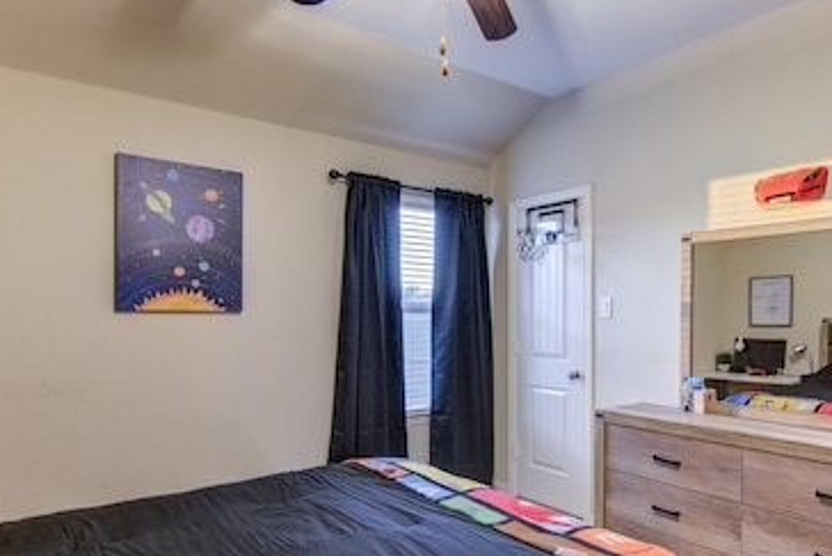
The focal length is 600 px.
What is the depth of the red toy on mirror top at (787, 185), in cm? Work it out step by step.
Edges: (753, 191), (828, 181)
True size ≈ 33.4 cm
Size in pixels = sqrt((828 - 753)^2 + (191 - 181)^2) = 76 px
Depth = focal length * true size / size in pixels = 600 * 33.4 / 76 = 263.7 cm
